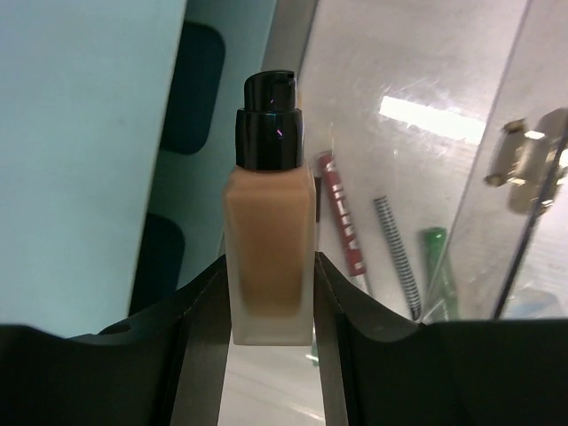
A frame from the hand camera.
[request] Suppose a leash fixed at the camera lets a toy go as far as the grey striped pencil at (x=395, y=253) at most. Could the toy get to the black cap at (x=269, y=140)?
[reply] Yes.
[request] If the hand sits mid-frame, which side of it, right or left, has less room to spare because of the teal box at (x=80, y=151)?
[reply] Left.
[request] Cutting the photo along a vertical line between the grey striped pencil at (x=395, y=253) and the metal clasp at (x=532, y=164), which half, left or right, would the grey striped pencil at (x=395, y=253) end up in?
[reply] Left.
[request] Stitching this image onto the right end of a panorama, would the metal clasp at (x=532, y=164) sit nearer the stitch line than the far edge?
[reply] No.
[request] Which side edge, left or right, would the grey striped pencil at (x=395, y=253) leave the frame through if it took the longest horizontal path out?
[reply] Left.
